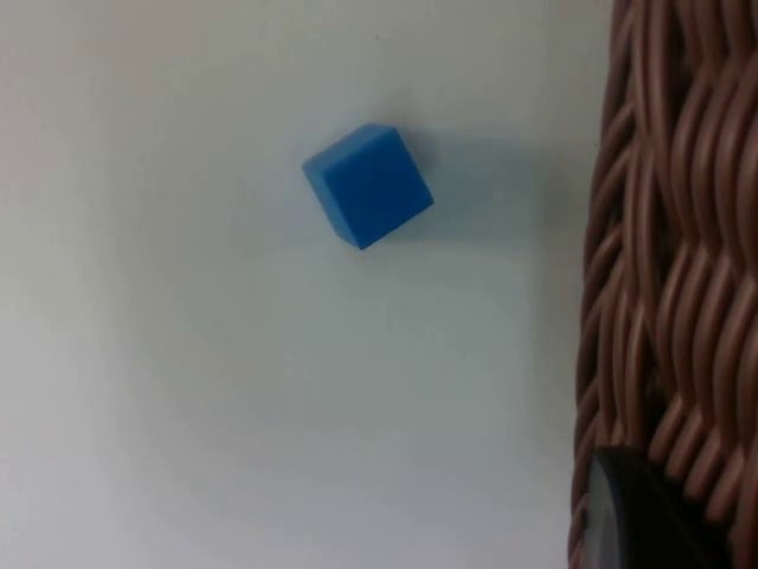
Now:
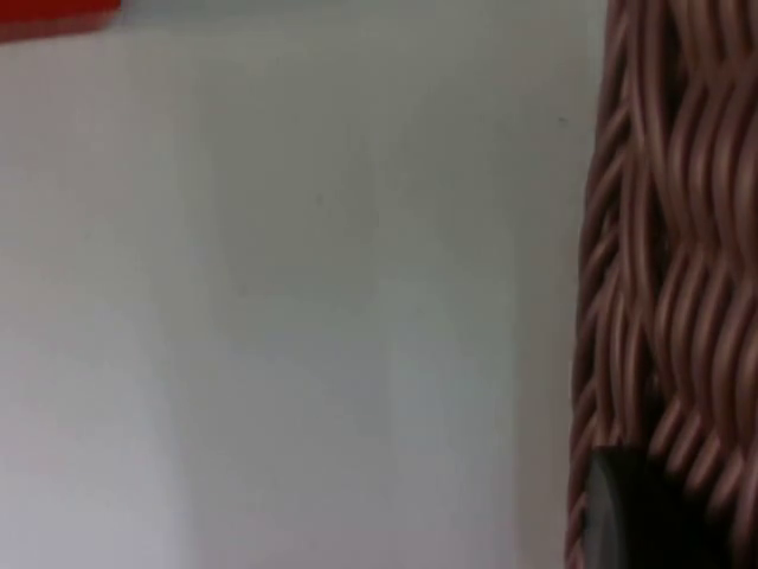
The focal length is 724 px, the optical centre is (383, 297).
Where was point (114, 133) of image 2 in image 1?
out of view
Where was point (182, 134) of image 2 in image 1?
out of view
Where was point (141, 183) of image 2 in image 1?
out of view
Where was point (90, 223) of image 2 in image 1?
out of view
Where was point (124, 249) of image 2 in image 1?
out of view
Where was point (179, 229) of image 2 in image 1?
out of view
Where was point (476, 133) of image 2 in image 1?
out of view
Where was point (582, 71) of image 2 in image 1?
out of view
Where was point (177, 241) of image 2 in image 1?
out of view
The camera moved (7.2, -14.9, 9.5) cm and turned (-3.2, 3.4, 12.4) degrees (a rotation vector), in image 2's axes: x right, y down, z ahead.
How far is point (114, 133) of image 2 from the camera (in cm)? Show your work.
In image 1: out of view, so can't triangulate
Depth ~ 16.1 cm
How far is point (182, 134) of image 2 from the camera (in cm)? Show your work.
In image 1: out of view, so can't triangulate
Depth ~ 16.7 cm
